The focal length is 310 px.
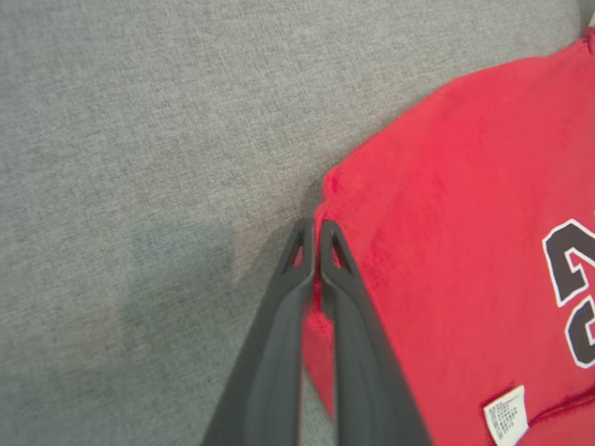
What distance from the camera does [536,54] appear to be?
0.174 metres

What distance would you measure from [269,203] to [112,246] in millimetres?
61

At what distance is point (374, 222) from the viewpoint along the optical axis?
13.5 centimetres

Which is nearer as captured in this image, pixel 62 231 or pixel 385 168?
pixel 62 231

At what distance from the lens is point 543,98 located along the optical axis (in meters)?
0.168

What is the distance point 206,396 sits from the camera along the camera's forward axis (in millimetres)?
118

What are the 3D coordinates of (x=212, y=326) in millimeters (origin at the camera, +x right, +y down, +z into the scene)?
(-33, 40, 120)

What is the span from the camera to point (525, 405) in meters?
0.154

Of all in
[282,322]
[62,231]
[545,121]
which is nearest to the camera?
[282,322]

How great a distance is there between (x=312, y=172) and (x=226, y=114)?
1.72 inches

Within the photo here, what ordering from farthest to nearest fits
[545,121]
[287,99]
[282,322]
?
[545,121] → [287,99] → [282,322]

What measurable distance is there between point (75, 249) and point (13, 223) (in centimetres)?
2.3

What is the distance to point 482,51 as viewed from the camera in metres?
0.162

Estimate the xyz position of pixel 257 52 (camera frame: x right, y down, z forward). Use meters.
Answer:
(-0.018, -0.076, 0.131)

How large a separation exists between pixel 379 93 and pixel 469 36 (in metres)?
0.073

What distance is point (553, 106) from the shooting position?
0.556ft

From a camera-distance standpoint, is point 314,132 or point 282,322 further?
point 314,132

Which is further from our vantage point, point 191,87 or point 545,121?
point 545,121

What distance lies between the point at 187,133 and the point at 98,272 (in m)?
0.062

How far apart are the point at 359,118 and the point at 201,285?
0.333ft

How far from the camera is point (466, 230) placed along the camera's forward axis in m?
0.148

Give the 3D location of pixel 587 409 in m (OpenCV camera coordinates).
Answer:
(0.159, 0.103, 0.155)

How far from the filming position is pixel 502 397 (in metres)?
0.148
